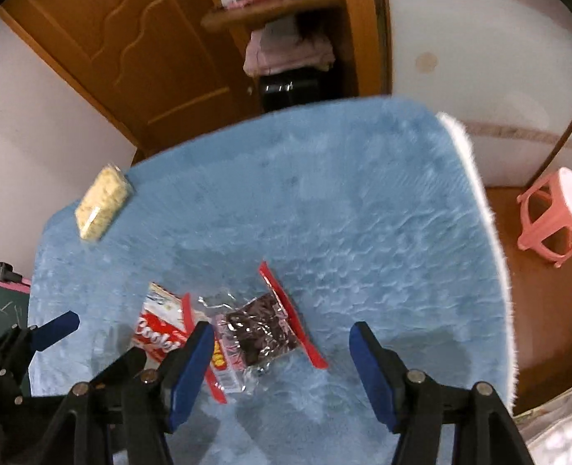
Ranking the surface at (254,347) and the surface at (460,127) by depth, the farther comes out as the surface at (460,127).
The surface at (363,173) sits seven inches from the camera.
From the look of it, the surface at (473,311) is five inches from the camera.
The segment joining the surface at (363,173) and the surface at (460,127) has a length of five inches.
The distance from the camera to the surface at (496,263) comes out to five inches.
